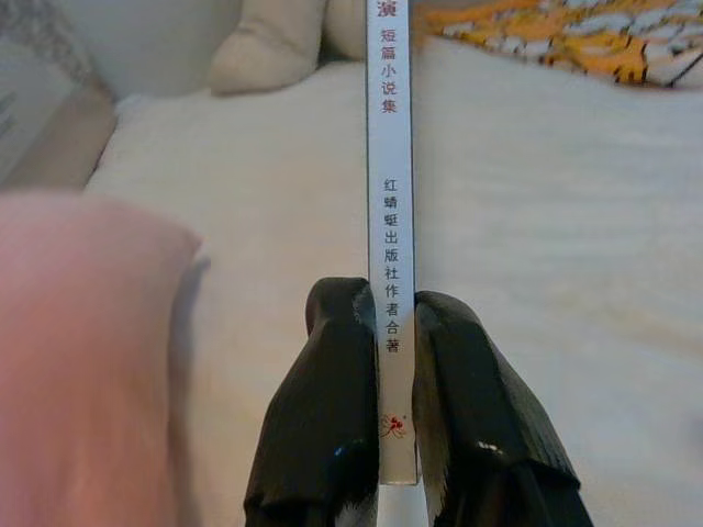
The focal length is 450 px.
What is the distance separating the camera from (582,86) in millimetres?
688

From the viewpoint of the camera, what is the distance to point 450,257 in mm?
396

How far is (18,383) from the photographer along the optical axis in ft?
0.613

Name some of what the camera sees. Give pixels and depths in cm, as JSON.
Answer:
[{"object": "thin book", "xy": [391, 220], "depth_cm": 9.3}]

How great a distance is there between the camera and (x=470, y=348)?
7.2cm

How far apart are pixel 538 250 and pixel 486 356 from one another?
34.8cm

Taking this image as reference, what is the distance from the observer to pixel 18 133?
2.016ft

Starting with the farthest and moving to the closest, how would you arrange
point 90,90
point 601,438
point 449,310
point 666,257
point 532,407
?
point 90,90 → point 666,257 → point 601,438 → point 449,310 → point 532,407

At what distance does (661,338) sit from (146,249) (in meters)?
0.351

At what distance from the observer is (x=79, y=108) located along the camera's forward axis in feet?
2.672

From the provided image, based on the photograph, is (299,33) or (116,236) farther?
(299,33)

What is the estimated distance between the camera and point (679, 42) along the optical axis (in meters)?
0.743

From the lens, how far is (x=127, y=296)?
25.3cm

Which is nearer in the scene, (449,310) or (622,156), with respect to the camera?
(449,310)

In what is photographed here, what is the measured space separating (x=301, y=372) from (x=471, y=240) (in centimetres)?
36.4

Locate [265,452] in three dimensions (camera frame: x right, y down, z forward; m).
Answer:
(-0.012, 0.026, 0.061)

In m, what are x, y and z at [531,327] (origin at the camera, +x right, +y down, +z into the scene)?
(0.126, 0.046, 0.316)

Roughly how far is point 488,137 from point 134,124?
68.4 cm
